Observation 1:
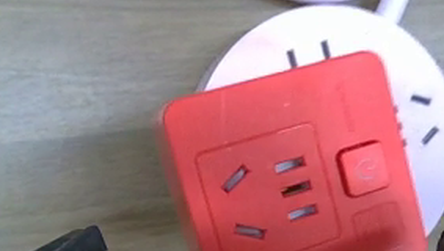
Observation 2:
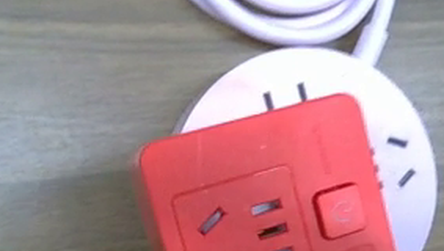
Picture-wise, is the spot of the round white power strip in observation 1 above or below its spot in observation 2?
Above.
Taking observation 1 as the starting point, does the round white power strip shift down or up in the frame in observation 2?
Down.
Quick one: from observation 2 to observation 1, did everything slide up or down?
Up.
